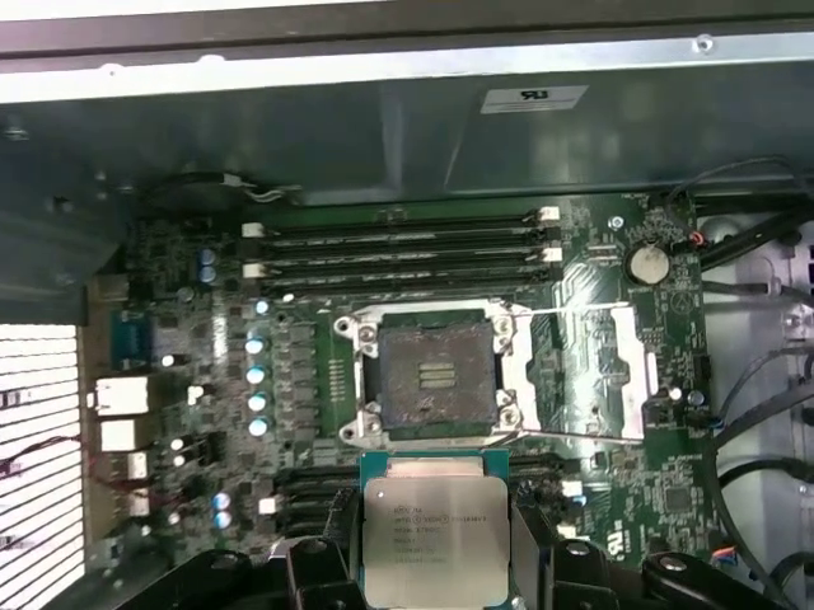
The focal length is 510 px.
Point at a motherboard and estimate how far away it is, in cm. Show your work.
Location: (293, 339)
Opposite edges: (97, 389), (708, 377)
Size in the image = √((708 - 97)² + (389 - 377)²) = 611 px
True size ≈ 30.4 cm
Depth = focal length · true size / size in the image = 510 · 30.4 / 611 = 25.4 cm
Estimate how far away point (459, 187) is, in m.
0.251
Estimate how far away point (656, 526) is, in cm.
26.1
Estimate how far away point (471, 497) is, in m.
0.148
